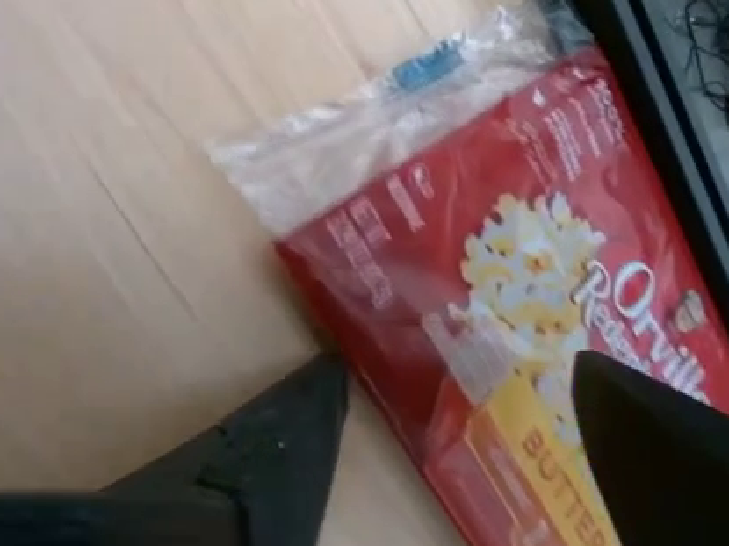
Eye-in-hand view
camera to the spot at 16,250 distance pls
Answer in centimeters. 8.0 centimeters.
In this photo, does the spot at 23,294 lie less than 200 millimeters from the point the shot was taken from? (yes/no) Yes.
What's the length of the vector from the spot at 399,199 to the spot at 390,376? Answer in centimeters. 3.2 centimeters.
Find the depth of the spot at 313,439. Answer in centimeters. 8.4 centimeters.
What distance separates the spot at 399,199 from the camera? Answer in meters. 0.105 meters.
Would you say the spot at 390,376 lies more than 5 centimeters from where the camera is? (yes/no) Yes.
